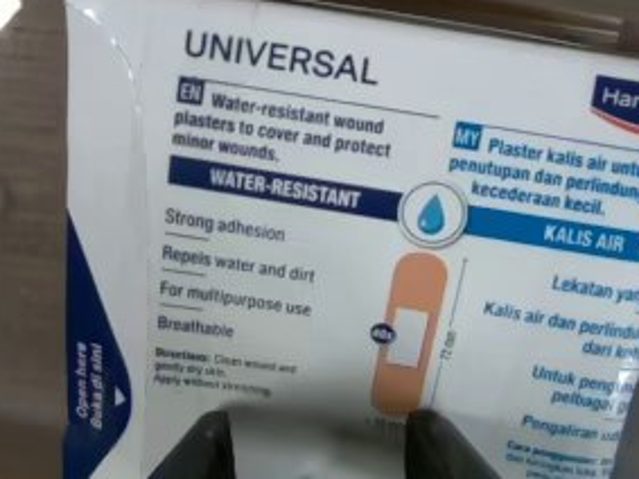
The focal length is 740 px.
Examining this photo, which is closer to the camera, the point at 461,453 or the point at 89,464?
the point at 461,453

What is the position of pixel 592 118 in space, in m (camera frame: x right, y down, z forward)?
(0.032, -0.014, 0.084)

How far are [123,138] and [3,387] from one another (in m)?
0.122

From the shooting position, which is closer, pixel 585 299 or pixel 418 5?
pixel 585 299

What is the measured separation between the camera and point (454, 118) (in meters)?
0.085

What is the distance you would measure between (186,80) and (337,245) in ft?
0.088

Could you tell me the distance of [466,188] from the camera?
0.286 ft

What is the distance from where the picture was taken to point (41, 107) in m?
0.163

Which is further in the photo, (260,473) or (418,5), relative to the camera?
(418,5)

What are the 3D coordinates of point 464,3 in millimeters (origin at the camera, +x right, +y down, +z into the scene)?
(31, -50, 151)

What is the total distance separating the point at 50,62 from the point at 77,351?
0.085 meters

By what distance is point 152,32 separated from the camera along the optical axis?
0.085 meters

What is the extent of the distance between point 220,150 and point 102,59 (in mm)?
18

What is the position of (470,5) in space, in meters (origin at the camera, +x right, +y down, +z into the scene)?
(0.032, -0.050, 0.151)

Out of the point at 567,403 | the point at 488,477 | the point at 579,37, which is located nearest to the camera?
the point at 488,477

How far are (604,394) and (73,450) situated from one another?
72 mm

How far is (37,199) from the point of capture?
0.559 ft

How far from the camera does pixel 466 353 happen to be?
0.307 feet

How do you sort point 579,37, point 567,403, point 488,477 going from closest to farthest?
point 488,477, point 567,403, point 579,37

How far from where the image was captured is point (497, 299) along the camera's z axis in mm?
91

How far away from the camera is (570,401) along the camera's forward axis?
0.312 feet

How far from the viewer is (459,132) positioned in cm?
8.6

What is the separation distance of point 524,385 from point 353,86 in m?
0.044
